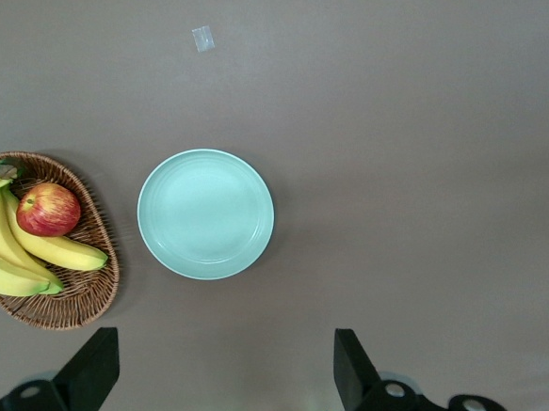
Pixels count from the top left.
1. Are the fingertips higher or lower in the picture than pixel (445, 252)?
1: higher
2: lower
2: lower
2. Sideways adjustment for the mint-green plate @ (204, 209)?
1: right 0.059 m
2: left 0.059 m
2: left 0.059 m
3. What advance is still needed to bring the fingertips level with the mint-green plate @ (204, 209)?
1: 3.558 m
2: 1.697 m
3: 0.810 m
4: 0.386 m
4: 0.386 m
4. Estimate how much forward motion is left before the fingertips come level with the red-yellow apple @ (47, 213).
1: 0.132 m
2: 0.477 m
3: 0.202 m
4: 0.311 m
4: 0.311 m
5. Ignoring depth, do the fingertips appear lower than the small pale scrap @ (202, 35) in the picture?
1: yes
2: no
1: yes
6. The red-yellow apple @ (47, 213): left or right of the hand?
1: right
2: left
2: left
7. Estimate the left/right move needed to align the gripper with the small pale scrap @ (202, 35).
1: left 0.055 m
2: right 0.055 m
1: left 0.055 m
